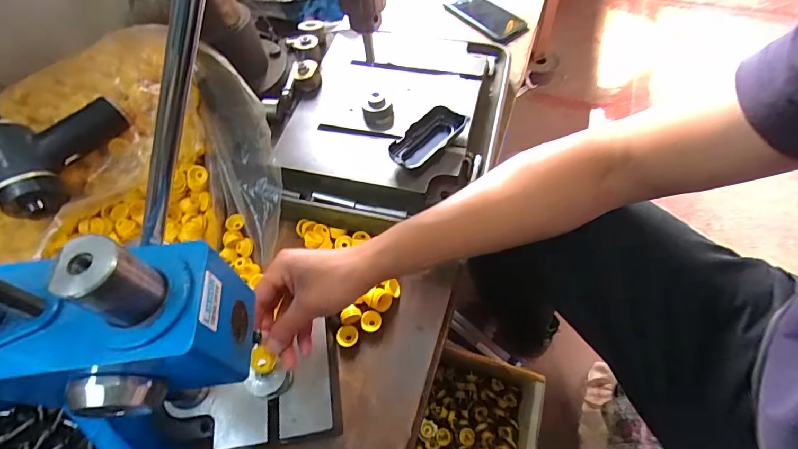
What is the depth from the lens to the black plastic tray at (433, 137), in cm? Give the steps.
Opposite edges: (396, 163), (455, 112)
True span across the line of sight ~ 10.2 cm
Apparent span = sqrt((455 - 396)**2 + (163 - 112)**2) = 78 px
Focal length ~ 400 px
Depth = focal length * true span / apparent span = 400 * 10.2 / 78 = 52.3 cm
